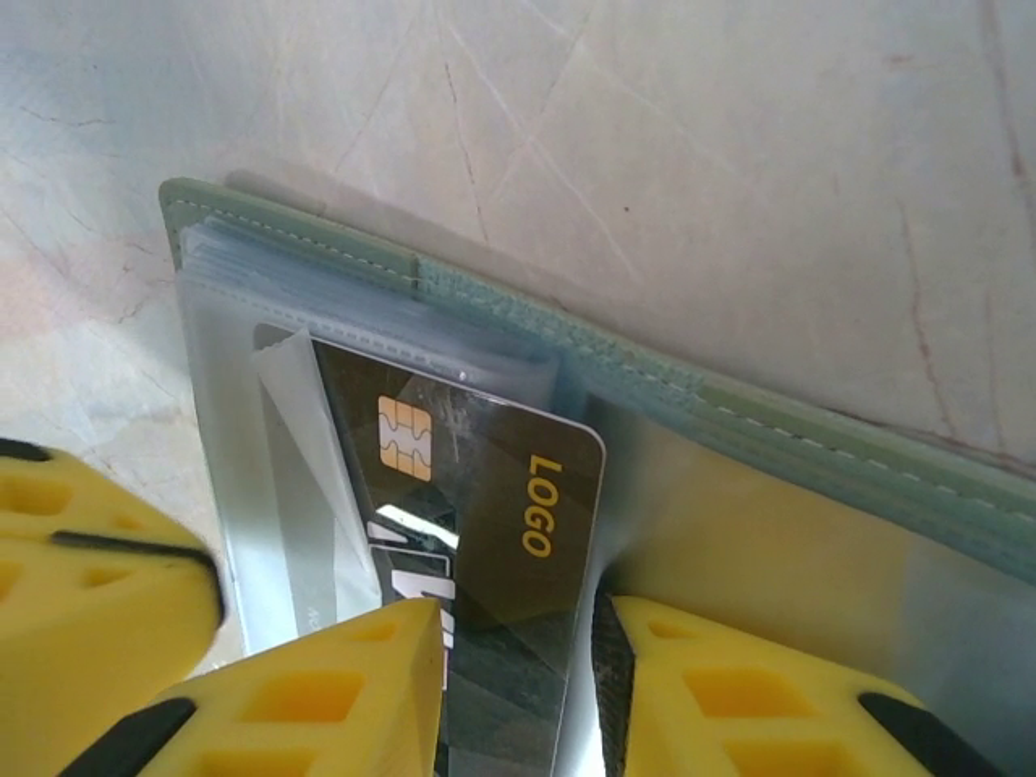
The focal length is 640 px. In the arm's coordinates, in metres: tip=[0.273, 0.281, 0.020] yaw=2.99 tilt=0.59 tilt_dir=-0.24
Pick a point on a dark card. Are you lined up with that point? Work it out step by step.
Dark card: at (471, 488)
Spot straight below the gripper: (520, 630)
Gap right in the picture ≈ -0.005 m
Gap up in the picture ≈ 0.024 m
Picture right, in the arm's axes = (cos(yaw), sin(yaw)) = (cos(2.99), sin(2.99)) = (-0.989, 0.151)
Picture up, in the arm's axes = (-sin(yaw), cos(yaw)) = (-0.151, -0.989)
Move = gap right × picture right + gap up × picture up = -0.005 × (-0.989, 0.151) + 0.024 × (-0.151, -0.989) = (0.001, -0.024) m
New position = tip + move = (0.273, 0.281) + (0.001, -0.024) = (0.274, 0.257) m
Distance to move = √(0.001² + (-0.024)²) = 0.024 m
Lined up (within 0.02 m)? 0.024 ≥ 0.02, so no
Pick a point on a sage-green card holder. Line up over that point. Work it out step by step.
Sage-green card holder: at (777, 445)
Spot straight below the gripper: (520, 630)
Gap right in the picture ≈ 0.029 m
Gap up in the picture ≈ 0.034 m
Picture right, in the arm's axes = (cos(yaw), sin(yaw)) = (cos(2.99), sin(2.99)) = (-0.989, 0.151)
Picture up, in the arm's axes = (-sin(yaw), cos(yaw)) = (-0.151, -0.989)
Move = gap right × picture right + gap up × picture up = 0.029 × (-0.989, 0.151) + 0.034 × (-0.151, -0.989) = (-0.034, -0.029) m
New position = tip + move = (0.273, 0.281) + (-0.034, -0.029) = (0.239, 0.252) m
Distance to move = √((-0.034)² + (-0.029)²) = 0.045 m
Lined up before moving (within 0.02 m)? 0.045 ≥ 0.02, so no
